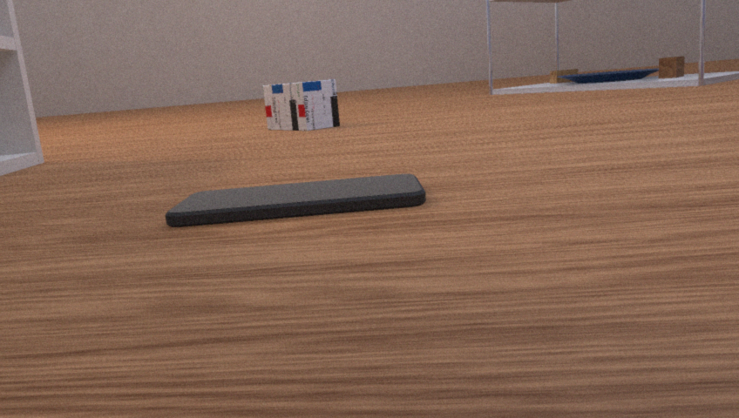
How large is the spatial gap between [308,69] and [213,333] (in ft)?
11.96

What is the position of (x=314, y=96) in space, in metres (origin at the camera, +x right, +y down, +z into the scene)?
(-0.084, -0.171, 0.924)

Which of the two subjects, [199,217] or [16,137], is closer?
[199,217]

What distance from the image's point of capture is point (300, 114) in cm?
92.9

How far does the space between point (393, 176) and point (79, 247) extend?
186 millimetres

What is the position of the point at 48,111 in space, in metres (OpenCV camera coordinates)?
(-2.044, -0.624, 3.883)

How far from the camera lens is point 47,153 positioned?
3.001ft

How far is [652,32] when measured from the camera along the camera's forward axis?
351.1 cm

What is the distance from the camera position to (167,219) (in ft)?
1.09

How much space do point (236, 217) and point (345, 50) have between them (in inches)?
136.50

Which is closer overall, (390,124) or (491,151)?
(491,151)

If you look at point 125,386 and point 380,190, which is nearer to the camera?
point 125,386

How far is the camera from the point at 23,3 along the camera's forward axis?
147.57 inches

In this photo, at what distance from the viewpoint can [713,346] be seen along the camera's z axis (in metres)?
0.15

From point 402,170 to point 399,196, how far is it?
0.450ft

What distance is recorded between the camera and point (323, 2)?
11.850 feet

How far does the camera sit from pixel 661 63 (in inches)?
54.27
